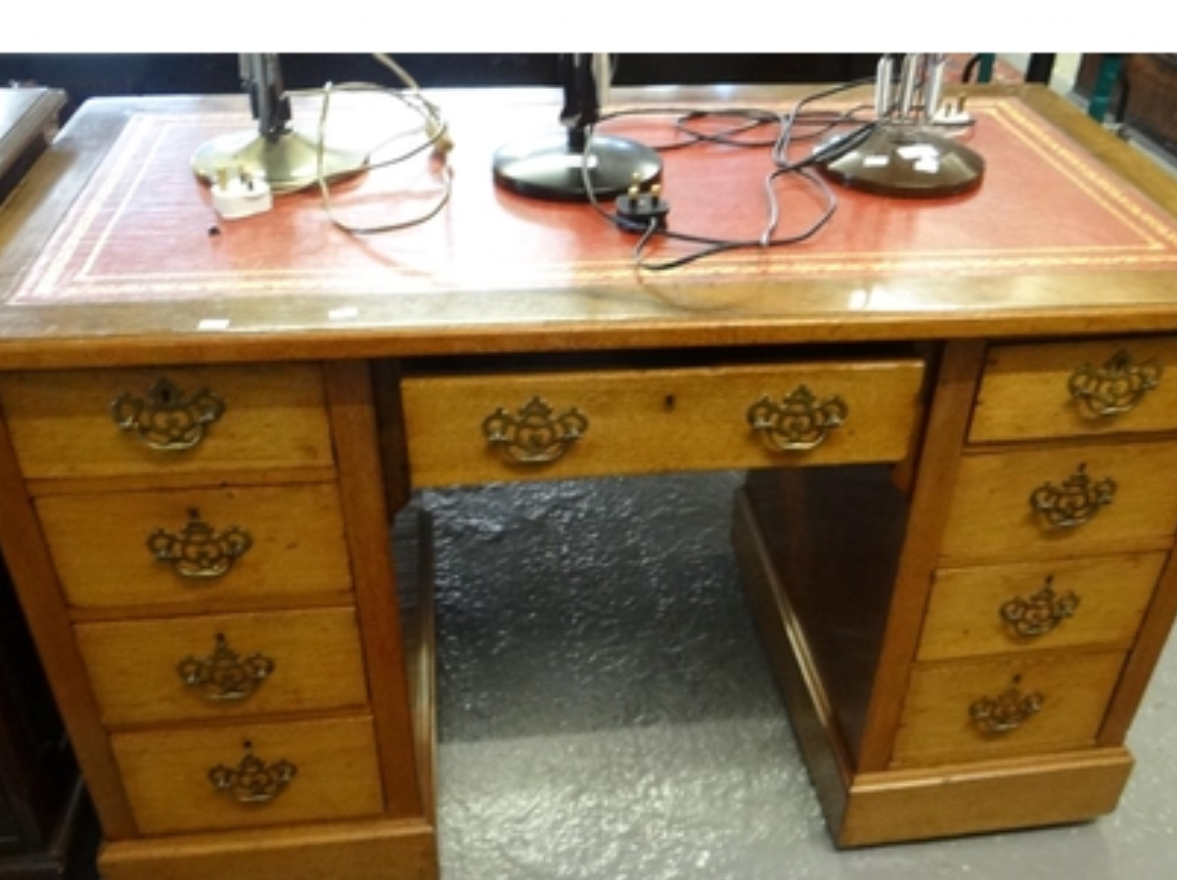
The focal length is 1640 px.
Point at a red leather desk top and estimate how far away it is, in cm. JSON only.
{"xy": [576, 247], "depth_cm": 170.1}
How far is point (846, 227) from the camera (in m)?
1.773
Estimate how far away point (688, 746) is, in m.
2.238
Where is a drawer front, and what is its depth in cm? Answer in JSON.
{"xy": [656, 418], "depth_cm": 166.4}
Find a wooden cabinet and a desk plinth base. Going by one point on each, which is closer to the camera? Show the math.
Wooden cabinet: pixel (224, 626), depth: about 175.1 cm
Desk plinth base: pixel (908, 787), depth: about 202.7 cm
Depths: 175.1 < 202.7
Answer: wooden cabinet
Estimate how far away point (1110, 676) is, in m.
1.994
